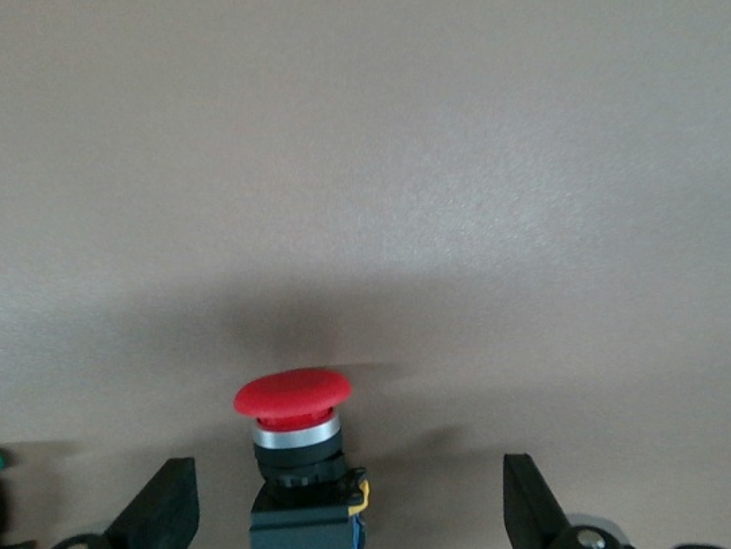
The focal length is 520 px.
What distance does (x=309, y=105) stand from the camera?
0.194 metres

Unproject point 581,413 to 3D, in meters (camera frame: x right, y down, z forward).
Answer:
(0.081, 0.052, 0.192)

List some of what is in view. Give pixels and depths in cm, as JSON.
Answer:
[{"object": "red button", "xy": [297, 471], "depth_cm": 17.4}]

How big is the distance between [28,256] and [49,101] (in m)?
0.059

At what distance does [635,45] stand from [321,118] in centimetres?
12.0

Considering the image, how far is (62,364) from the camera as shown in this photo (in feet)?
0.655

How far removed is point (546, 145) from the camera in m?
0.191

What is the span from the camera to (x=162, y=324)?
0.198 m

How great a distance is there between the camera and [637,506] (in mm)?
191

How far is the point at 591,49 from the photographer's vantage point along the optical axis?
0.622 ft

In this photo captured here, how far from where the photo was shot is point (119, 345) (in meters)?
0.199

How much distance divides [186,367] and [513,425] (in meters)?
0.124

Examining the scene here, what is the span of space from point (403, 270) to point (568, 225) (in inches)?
2.49

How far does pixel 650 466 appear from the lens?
191 millimetres

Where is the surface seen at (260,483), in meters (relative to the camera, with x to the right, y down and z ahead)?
(-0.039, 0.079, 0.198)
